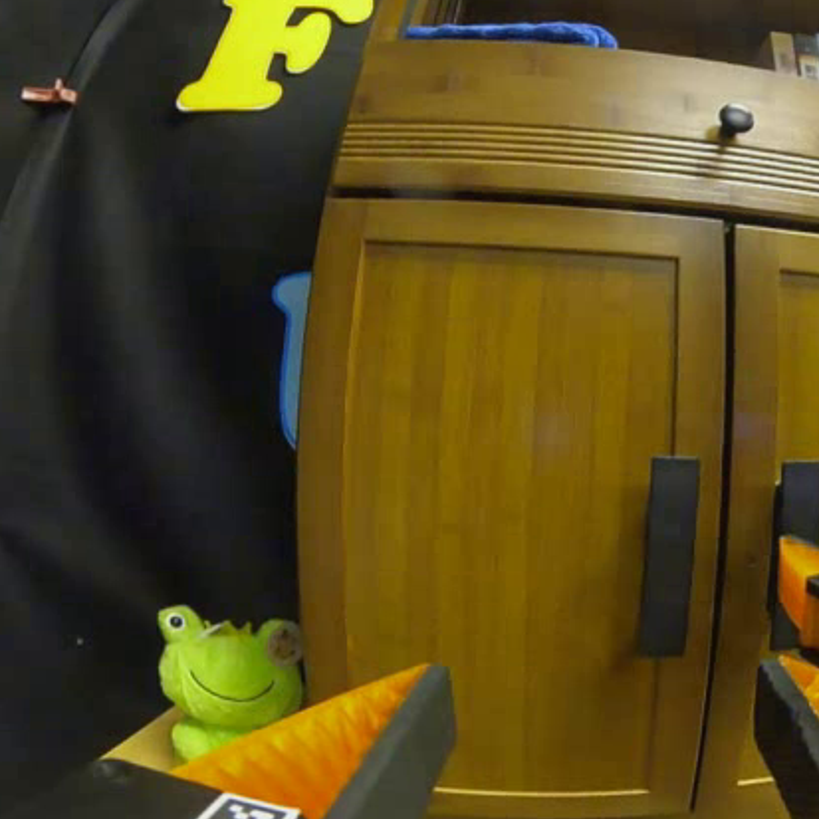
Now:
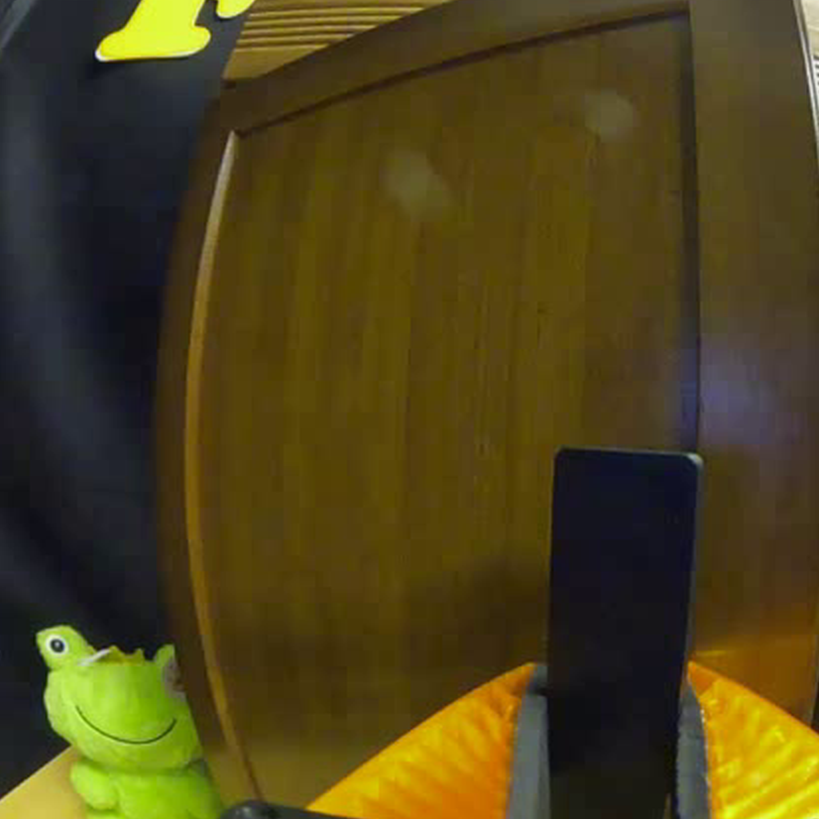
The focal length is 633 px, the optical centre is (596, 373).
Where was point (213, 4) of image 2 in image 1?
[282, 59]
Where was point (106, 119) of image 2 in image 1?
[191, 167]
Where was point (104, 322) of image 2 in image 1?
[199, 350]
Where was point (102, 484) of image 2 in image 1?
[196, 491]
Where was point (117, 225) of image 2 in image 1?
[209, 264]
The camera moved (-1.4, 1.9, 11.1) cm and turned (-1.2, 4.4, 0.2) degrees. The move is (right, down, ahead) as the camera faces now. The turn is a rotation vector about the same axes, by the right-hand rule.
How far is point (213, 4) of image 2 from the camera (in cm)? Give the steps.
In image 1: (282, 59)
Lens distortion: too large to triangulate
Estimated depth ≈ 59.4 cm
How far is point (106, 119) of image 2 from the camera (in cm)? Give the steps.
In image 1: (191, 167)
Lens distortion: too large to triangulate
Estimated depth ≈ 54.7 cm
